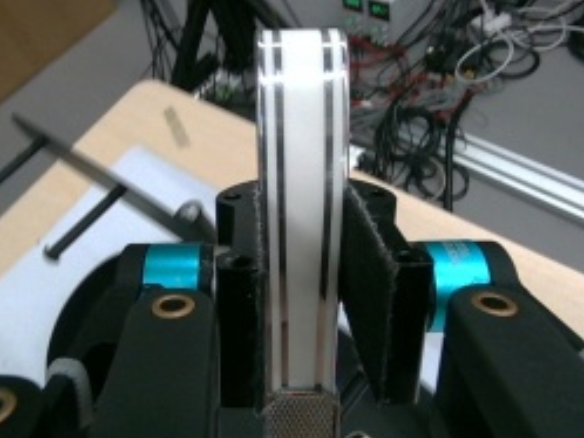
Between the spot at (446, 115) and the spot at (36, 326), the one more in the foreground is the spot at (36, 326).
The spot at (528, 343) appears at a camera distance of 6.4 centimeters.
Out of the spot at (573, 78) and the spot at (186, 427), the one further from the camera is the spot at (573, 78).
In this image, the depth of the spot at (564, 97) is roughly 118.9 centimeters.
Seen from the camera, the spot at (336, 108) lies at a depth of 9.2 centimeters.
The 3D distance between the spot at (446, 115) and the spot at (528, 343) comes to 121.3 centimeters.
